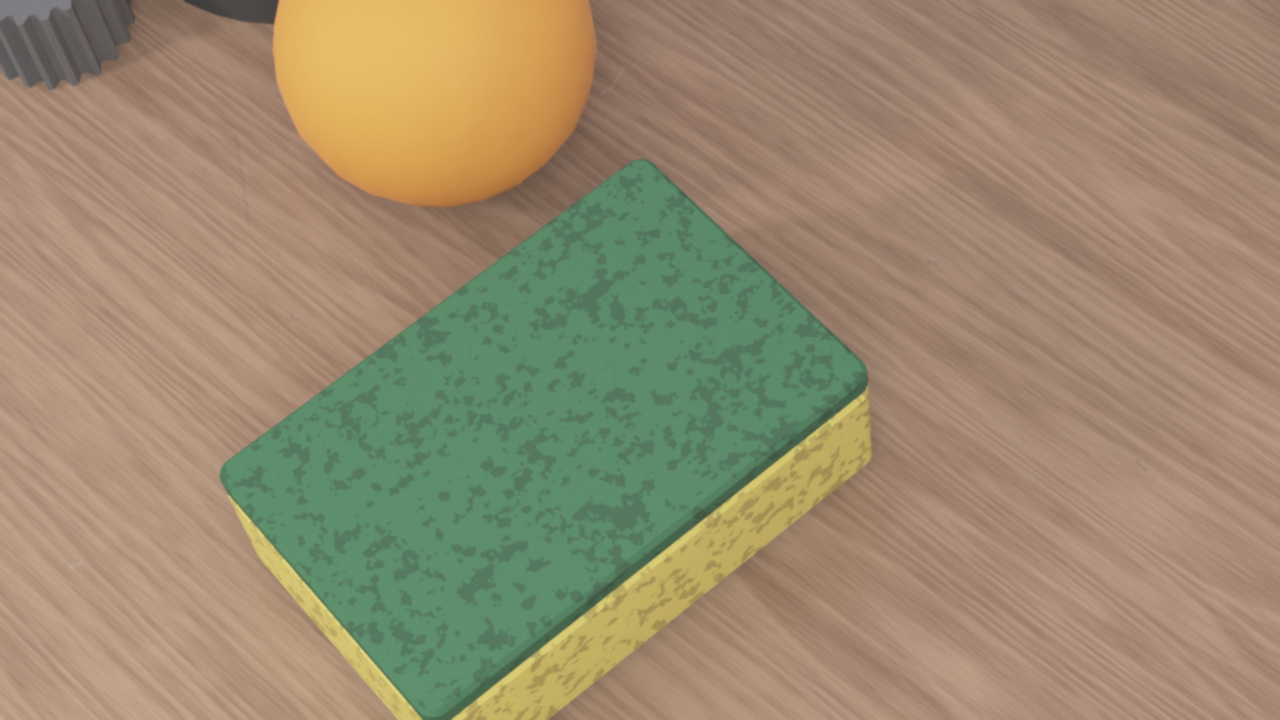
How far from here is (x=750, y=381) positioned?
1.661 feet

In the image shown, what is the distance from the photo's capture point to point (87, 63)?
60.0cm

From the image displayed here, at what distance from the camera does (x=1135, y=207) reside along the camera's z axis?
0.559m

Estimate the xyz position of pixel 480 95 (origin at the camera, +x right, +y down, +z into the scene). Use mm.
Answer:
(-32, -52, 531)

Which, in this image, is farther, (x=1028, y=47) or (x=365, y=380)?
(x=1028, y=47)

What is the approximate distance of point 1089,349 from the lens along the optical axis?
0.543 m

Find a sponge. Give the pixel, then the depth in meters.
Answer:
(554, 458), 0.502 meters

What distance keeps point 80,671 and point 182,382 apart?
0.066 meters

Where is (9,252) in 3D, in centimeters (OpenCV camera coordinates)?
(-13.7, -2.3, 58.2)

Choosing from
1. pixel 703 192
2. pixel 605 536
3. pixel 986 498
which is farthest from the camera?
pixel 703 192

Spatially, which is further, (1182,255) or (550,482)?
(1182,255)

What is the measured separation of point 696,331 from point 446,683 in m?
0.084

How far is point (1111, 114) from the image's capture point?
0.571 m

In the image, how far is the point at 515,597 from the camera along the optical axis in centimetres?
48.8

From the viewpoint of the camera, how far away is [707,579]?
1.699ft

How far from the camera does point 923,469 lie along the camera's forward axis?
1.748 ft

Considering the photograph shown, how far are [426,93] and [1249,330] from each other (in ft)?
0.564

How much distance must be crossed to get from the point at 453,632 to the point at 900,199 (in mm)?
145
